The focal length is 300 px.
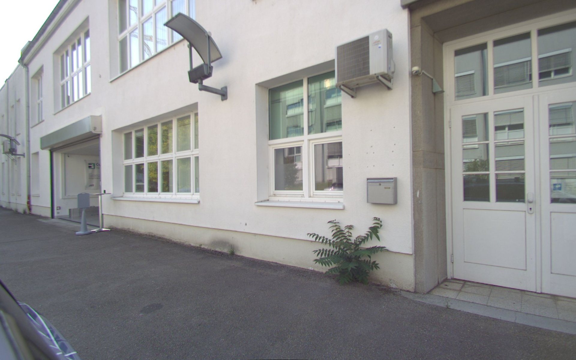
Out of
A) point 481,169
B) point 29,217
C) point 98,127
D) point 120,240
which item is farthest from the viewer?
point 29,217

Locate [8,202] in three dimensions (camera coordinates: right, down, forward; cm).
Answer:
(-1874, 152, 2037)

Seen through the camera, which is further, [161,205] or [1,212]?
[1,212]

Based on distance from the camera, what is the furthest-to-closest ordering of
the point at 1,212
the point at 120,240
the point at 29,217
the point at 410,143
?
the point at 1,212 → the point at 29,217 → the point at 120,240 → the point at 410,143

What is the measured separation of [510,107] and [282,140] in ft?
10.8

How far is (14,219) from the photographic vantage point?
49.4ft

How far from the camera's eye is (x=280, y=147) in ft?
18.1

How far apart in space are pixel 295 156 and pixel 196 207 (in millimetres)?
2564

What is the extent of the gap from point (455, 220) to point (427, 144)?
4.06 ft

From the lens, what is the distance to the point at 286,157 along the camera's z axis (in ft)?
19.5

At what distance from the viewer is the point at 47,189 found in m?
14.5

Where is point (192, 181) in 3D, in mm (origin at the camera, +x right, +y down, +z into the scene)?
(-2377, 62, 7776)

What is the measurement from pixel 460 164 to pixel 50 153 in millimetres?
16927

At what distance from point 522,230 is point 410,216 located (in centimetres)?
137

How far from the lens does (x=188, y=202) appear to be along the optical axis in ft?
21.8

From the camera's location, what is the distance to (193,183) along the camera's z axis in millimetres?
7206

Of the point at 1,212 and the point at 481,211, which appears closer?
the point at 481,211

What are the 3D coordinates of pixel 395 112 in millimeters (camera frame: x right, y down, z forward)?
(1398, -805, 3728)

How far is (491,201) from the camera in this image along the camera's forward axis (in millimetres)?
3816

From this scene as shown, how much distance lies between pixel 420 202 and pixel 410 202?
0.38ft

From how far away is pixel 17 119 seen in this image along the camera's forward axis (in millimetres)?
18852

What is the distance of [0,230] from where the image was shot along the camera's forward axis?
11.1 meters

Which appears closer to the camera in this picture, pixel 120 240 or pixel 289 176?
pixel 289 176
